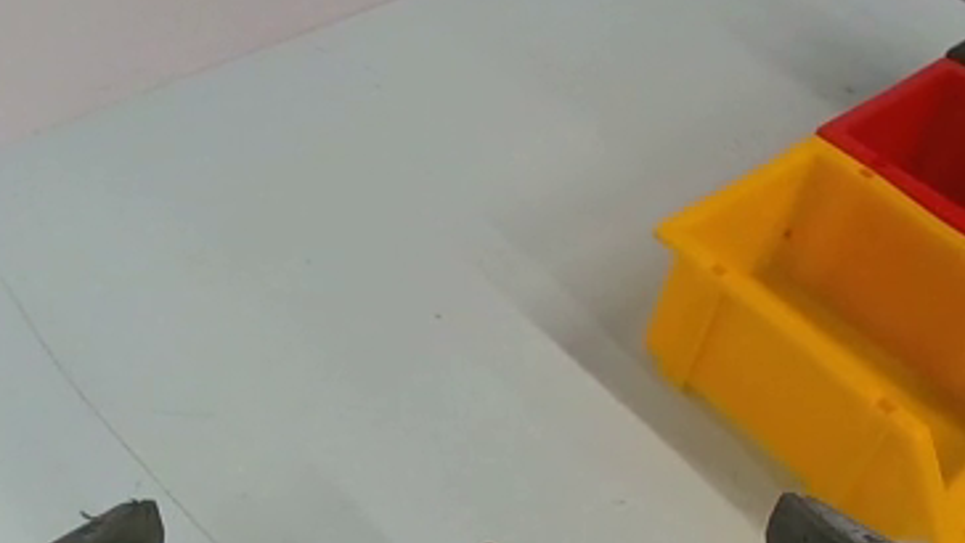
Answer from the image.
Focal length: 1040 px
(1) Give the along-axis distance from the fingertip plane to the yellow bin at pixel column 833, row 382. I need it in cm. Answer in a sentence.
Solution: The gripper's remaining advance to be level with the yellow bin at pixel column 833, row 382 is 17.9 cm.
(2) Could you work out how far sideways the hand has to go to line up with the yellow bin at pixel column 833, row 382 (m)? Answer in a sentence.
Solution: Lining my fingers up with the yellow bin at pixel column 833, row 382 takes a sideways move of 0.142 m right.
